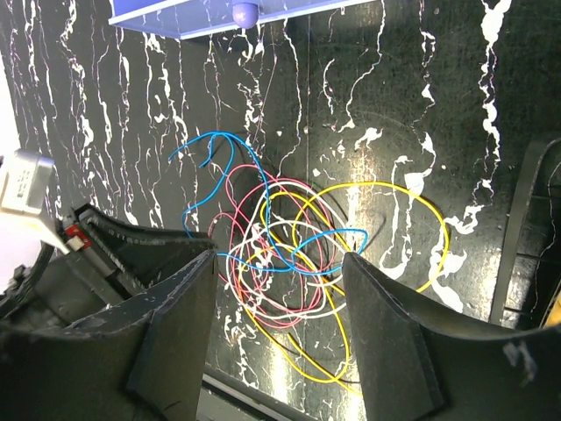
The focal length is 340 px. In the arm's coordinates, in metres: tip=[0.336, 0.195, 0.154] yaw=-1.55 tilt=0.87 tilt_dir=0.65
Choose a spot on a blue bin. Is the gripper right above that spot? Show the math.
Blue bin: at (181, 19)
Where the gripper would land: (386, 207)
Gap right in the picture ≈ -0.157 m
Gap up in the picture ≈ 0.148 m
Picture right, in the arm's axes = (cos(yaw), sin(yaw)) = (cos(-1.55), sin(-1.55)) = (0.021, -1.000)
Picture up, in the arm's axes = (-sin(yaw), cos(yaw)) = (1.000, 0.021)
Move = gap right * picture right + gap up * picture up = -0.157 * (0.021, -1.000) + 0.148 * (1.000, 0.021) = (0.145, 0.160) m
New position = tip + move = (0.336, 0.195) + (0.145, 0.160) = (0.481, 0.355) m
Length of the move = sqrt(0.145^2 + 0.160^2) = 0.216 m
Lined up (within 0.02 m)? 0.216 >= 0.02, so no
